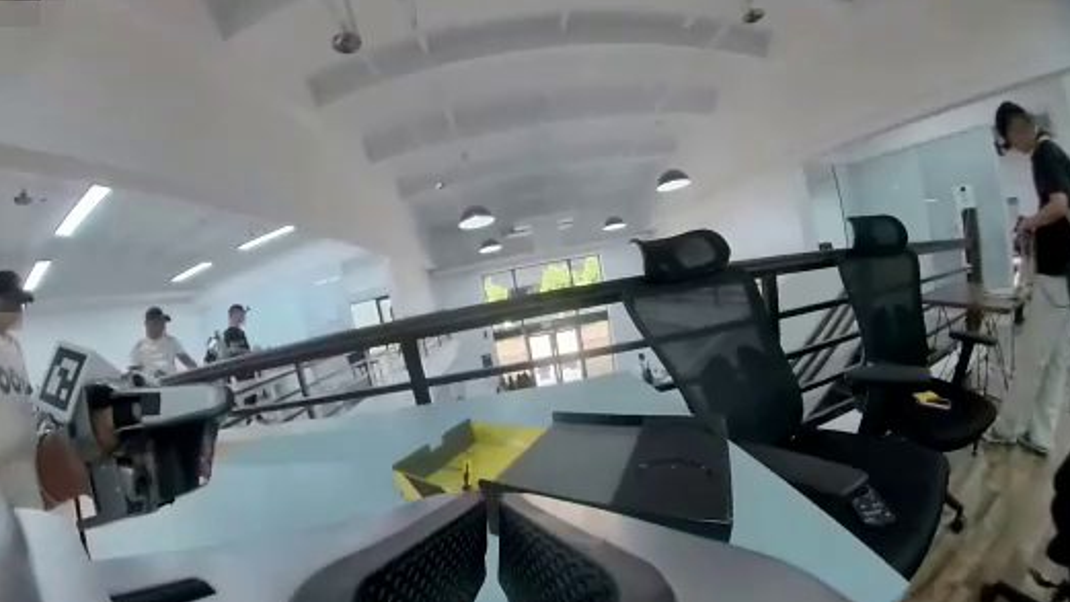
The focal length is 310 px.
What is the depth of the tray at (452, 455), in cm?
50.5
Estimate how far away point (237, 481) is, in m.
0.571
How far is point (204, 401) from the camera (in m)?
0.204
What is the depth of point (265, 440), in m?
0.835
